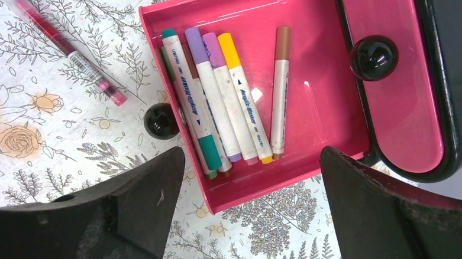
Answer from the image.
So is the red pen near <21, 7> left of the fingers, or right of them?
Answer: left
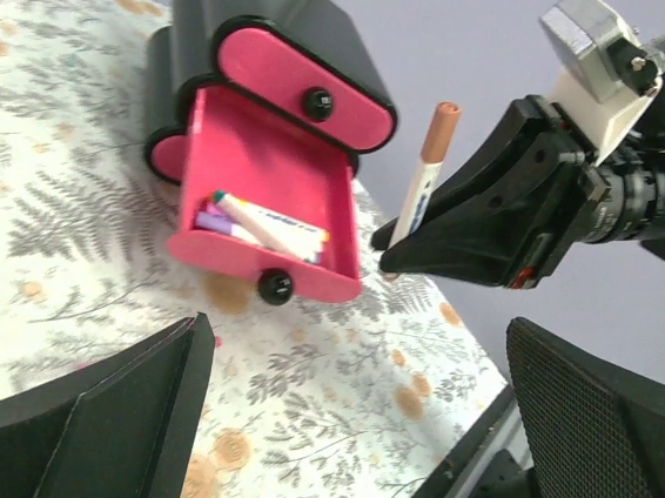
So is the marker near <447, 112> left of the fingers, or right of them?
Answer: right
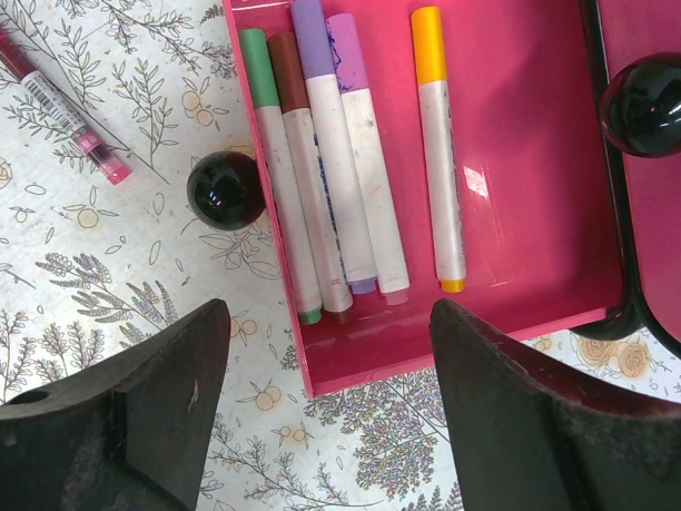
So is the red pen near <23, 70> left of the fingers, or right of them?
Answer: left
